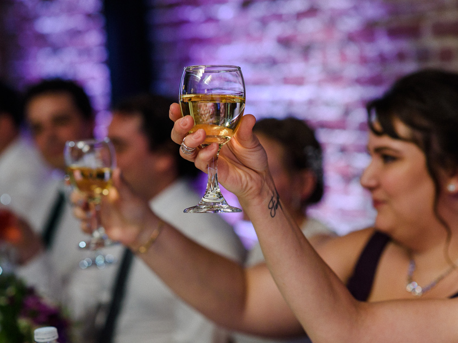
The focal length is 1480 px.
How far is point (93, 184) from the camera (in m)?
1.918
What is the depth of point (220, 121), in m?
1.597
